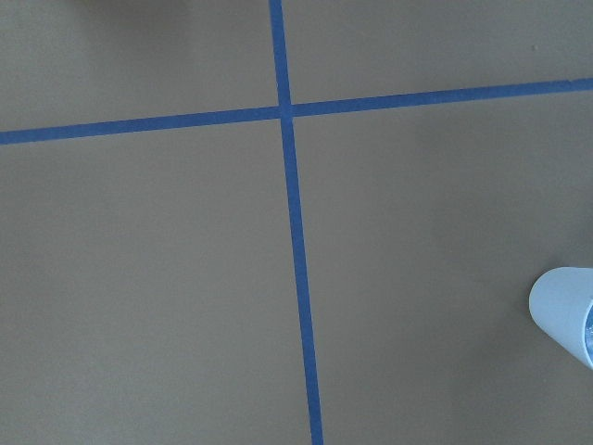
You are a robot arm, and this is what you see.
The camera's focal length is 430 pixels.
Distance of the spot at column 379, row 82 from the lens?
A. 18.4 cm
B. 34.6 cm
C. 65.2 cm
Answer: B
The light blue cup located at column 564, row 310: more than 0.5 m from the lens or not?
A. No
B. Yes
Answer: A
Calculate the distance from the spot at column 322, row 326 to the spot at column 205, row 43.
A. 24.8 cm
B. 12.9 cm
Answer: A
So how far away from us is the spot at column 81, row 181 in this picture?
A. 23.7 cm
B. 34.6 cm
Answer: B
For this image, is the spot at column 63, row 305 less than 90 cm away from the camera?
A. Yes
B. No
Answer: A
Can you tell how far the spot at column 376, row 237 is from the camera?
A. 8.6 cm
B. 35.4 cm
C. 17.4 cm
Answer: B
